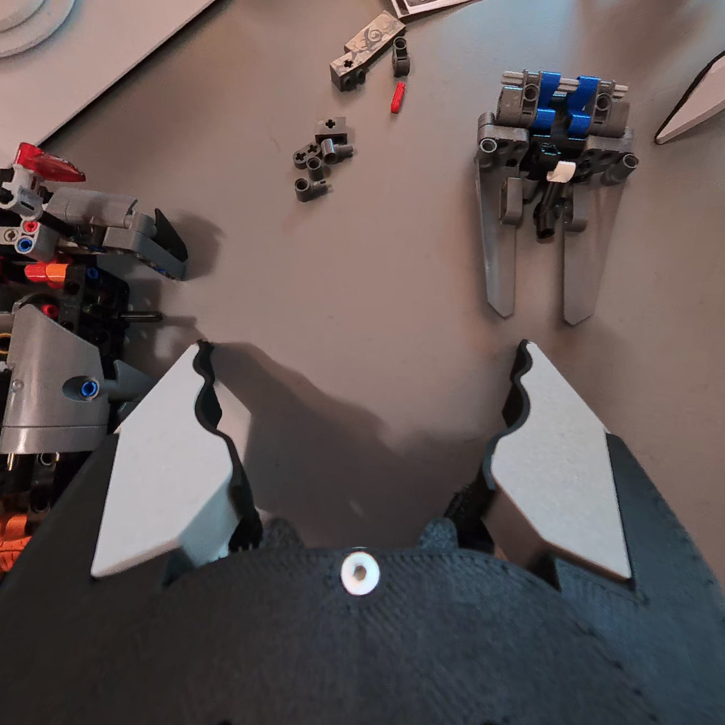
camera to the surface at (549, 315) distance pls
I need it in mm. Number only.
145
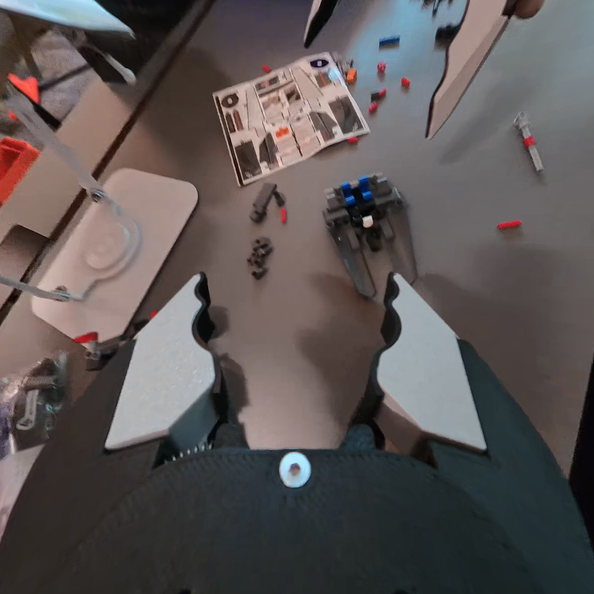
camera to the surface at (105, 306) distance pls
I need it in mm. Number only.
290
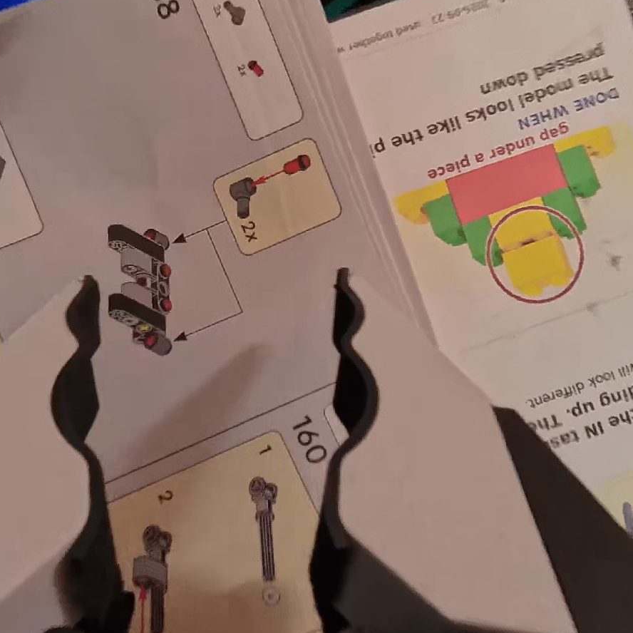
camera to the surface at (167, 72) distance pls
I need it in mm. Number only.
164
